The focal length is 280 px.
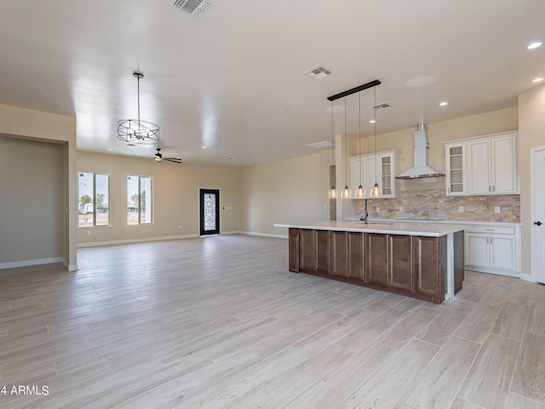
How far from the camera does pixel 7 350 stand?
2.61 m

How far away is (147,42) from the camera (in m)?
3.08

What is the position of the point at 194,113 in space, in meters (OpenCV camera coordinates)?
(-1.45, -1.72, 5.46)

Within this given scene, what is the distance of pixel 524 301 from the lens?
345cm

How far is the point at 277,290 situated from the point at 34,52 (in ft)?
13.5

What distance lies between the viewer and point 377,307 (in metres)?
3.37

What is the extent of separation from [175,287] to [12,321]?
1.79 m

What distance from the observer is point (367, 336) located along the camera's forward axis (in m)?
2.64

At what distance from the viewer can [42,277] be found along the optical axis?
5228 millimetres

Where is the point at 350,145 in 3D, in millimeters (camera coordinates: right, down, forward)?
(1976, -1502, 7104)

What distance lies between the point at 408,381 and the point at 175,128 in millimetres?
6250

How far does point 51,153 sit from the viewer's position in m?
6.58

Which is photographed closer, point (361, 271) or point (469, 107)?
point (361, 271)

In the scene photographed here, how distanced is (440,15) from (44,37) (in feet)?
12.8

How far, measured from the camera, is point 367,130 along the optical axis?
258 inches

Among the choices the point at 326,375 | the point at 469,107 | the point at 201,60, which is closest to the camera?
the point at 326,375

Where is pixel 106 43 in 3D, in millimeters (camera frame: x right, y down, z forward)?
(-1737, -1695, 3091)

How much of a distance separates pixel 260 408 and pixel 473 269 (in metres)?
5.08

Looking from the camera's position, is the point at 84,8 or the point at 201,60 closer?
the point at 84,8

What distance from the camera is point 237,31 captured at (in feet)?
9.44

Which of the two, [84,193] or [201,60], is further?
[84,193]

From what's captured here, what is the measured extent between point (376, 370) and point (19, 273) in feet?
21.3

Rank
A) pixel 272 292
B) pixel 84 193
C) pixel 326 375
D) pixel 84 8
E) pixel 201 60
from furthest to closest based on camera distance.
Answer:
pixel 84 193, pixel 272 292, pixel 201 60, pixel 84 8, pixel 326 375
